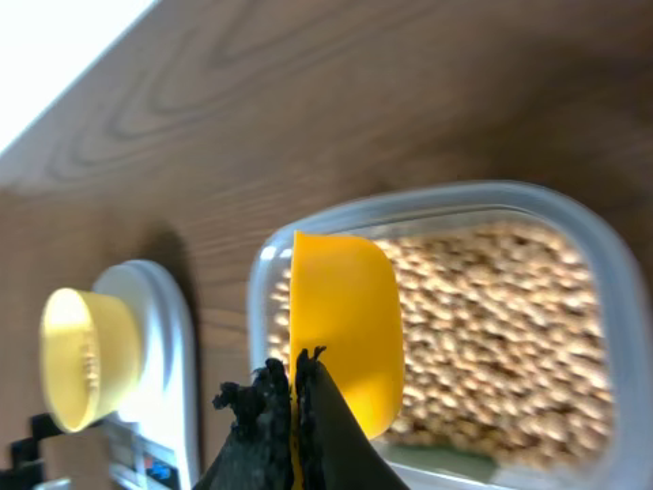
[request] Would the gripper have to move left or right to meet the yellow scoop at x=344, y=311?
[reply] The yellow scoop at x=344, y=311? right.
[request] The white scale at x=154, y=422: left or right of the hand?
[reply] Left, as far as I can tell.
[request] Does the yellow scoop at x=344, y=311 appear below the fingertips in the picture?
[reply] No.
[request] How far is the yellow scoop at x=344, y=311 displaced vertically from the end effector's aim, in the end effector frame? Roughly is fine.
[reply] Estimate: 8 mm up.
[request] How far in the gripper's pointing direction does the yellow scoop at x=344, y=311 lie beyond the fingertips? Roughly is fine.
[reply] Close to 25 mm.
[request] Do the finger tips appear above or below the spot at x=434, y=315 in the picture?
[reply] In the picture, the finger tips are below the spot at x=434, y=315.
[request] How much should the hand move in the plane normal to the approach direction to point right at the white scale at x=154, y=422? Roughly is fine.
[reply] Move the gripper 112 mm left and 237 mm down.
